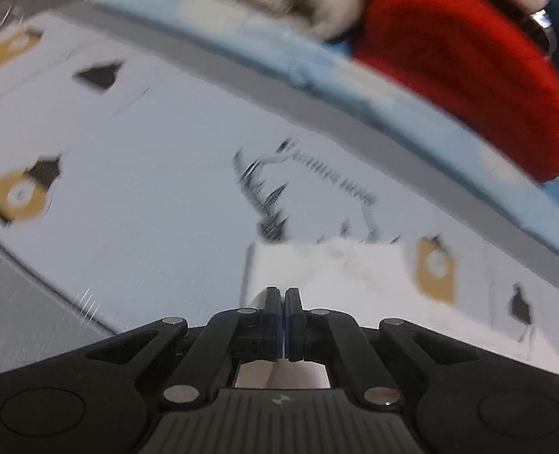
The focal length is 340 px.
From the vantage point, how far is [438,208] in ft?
1.28

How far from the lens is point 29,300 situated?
180 millimetres

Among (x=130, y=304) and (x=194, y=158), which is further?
(x=194, y=158)

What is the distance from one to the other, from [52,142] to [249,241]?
0.19 meters

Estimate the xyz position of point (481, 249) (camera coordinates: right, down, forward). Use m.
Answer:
(0.259, 0.031, 0.386)

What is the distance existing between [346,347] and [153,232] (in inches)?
7.72

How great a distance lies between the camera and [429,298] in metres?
0.31

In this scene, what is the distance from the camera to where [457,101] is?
0.57 metres

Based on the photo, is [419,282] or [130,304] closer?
[130,304]

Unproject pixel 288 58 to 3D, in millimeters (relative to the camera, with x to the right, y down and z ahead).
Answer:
(12, -237, 443)

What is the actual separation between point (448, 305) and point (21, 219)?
1.287 feet

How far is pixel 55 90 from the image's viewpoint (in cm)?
26.9

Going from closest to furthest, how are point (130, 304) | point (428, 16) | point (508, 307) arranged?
point (130, 304), point (508, 307), point (428, 16)

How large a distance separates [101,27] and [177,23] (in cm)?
10.8

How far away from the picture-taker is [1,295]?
17.2cm

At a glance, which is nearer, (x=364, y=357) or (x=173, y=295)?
(x=364, y=357)

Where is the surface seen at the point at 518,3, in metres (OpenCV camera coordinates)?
(0.507, -0.468, 0.473)

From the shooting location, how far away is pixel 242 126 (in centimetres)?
33.5

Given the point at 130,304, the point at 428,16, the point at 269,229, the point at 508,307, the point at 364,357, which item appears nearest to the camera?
the point at 364,357

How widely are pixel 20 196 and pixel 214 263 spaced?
0.17 metres

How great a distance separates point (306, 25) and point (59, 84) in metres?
0.41

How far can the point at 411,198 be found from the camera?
1.243 ft

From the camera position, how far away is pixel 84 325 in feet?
0.62
